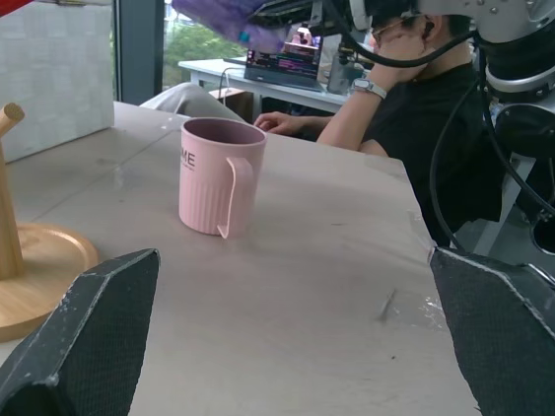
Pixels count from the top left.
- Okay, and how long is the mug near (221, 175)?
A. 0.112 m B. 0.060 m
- A. 0.112 m
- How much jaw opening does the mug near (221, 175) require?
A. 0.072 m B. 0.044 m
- A. 0.072 m
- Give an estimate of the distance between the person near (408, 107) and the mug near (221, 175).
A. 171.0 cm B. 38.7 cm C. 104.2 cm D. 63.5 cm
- D. 63.5 cm
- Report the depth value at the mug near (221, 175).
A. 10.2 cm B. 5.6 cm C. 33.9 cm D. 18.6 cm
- C. 33.9 cm
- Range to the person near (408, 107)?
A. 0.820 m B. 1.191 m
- A. 0.820 m
